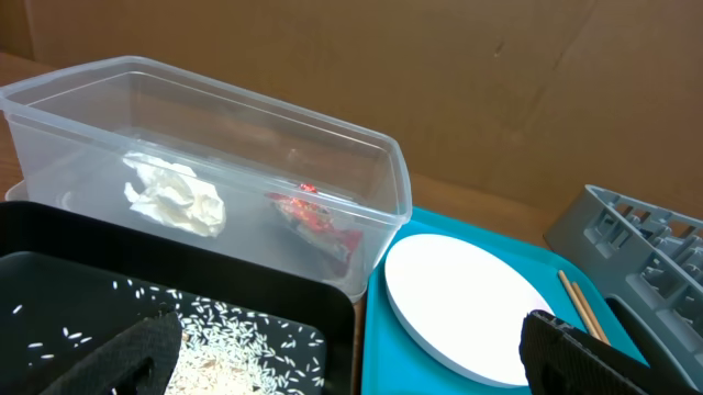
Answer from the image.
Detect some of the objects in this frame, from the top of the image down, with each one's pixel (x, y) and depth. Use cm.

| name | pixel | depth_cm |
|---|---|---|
| clear plastic container | [314, 195] | 25.8 |
| crumpled white paper | [173, 195] | 27.1 |
| red plastic wrapper | [313, 223] | 27.4 |
| black tray | [32, 235] | 26.0 |
| white plate | [462, 304] | 36.4 |
| blue tray | [393, 362] | 28.6 |

